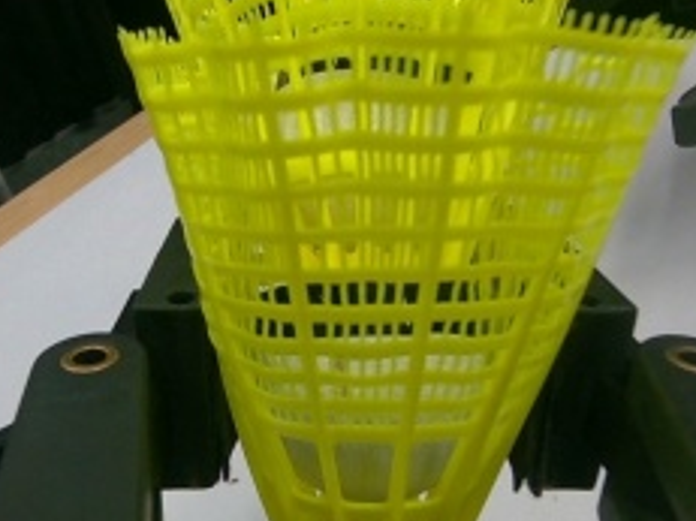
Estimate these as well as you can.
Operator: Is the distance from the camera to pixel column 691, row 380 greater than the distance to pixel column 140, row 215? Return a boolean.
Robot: False
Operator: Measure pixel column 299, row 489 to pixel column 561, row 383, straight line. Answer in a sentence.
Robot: I get 3.7 cm.
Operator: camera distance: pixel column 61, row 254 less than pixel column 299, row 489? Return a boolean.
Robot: False
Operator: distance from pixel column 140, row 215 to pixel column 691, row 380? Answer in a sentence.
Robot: It's about 38.6 cm.
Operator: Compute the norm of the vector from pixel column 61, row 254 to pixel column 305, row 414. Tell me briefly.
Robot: Roughly 36.3 cm in a straight line.
